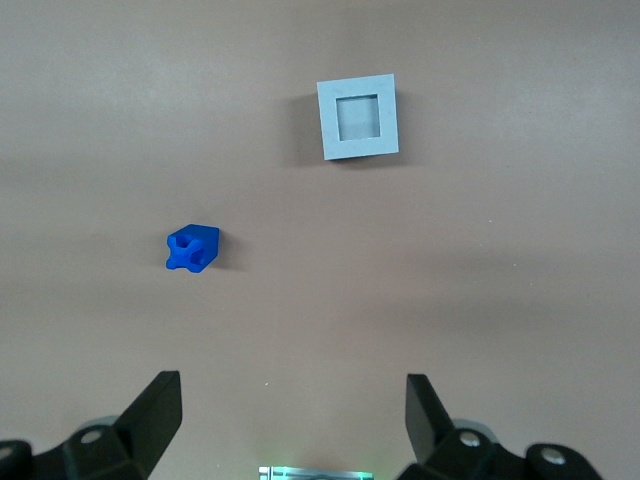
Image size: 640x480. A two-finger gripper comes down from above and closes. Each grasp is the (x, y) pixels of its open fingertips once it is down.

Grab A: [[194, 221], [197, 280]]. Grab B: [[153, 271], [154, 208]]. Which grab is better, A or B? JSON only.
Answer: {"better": "A", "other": "misses"}

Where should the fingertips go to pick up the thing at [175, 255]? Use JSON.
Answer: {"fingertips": [[189, 220], [190, 281]]}

